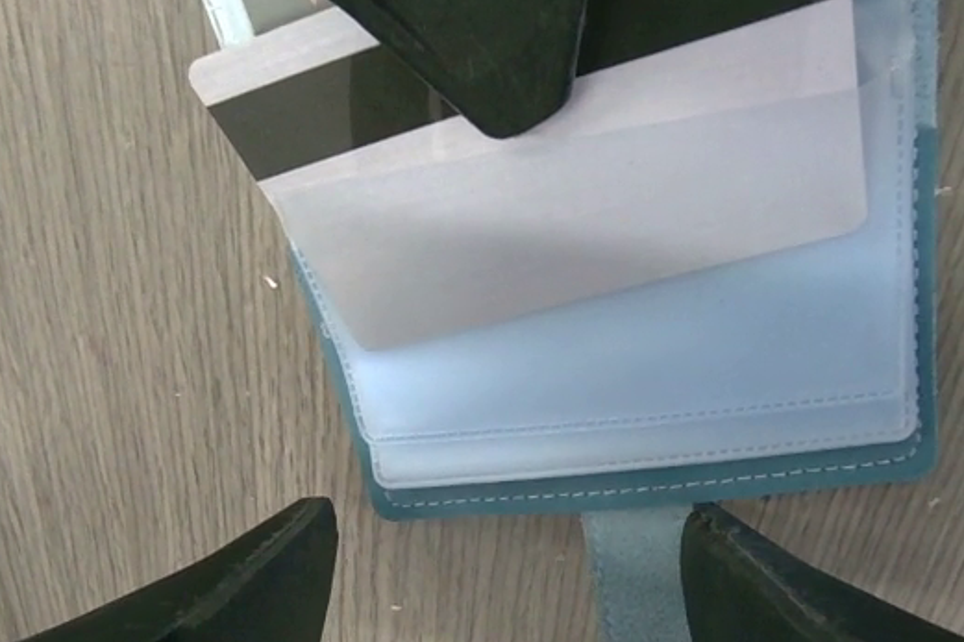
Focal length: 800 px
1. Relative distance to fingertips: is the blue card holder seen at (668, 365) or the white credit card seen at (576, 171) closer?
The blue card holder
